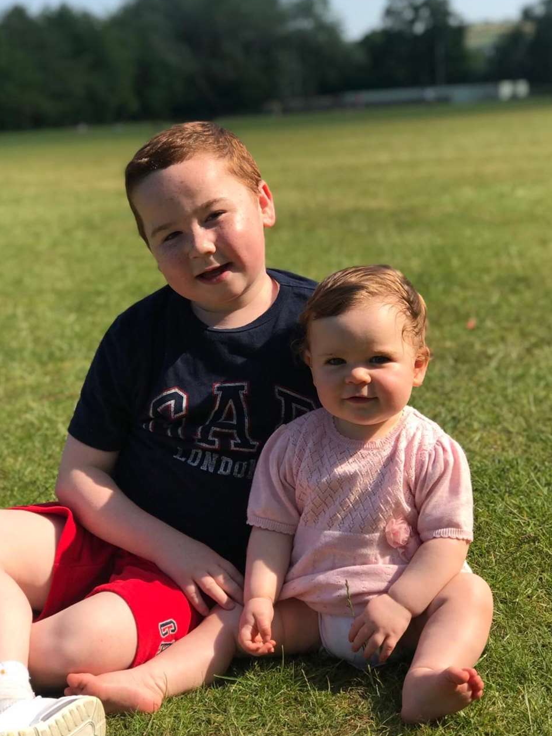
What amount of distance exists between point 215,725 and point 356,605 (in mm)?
405

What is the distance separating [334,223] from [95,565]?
805cm

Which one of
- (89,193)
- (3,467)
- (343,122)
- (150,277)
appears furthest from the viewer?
(343,122)

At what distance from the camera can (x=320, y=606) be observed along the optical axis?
2212 mm

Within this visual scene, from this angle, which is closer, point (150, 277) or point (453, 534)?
point (453, 534)

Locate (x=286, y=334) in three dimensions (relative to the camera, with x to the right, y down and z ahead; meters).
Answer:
(0.03, -0.08, 2.47)

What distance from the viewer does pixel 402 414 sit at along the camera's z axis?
7.51 ft

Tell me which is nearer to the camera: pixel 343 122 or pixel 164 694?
pixel 164 694

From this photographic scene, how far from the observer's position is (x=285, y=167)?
18.7 metres

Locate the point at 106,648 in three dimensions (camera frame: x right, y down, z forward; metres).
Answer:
(-0.37, 0.62, 2.12)

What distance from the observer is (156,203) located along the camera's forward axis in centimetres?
234

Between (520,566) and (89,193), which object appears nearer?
(520,566)

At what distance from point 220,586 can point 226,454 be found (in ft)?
1.11

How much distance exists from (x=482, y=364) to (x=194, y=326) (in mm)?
2351

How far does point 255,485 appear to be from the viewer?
2.32 meters

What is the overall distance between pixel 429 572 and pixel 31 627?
2.94 feet

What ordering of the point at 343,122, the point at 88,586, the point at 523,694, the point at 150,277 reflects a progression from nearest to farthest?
the point at 523,694 → the point at 88,586 → the point at 150,277 → the point at 343,122

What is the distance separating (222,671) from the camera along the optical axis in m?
2.20

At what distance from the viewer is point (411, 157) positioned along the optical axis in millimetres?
18908

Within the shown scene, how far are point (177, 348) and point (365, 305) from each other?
55 cm

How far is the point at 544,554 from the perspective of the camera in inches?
103

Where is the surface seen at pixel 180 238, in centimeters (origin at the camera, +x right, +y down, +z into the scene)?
(-23, -31, 234)

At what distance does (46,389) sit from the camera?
15.1ft
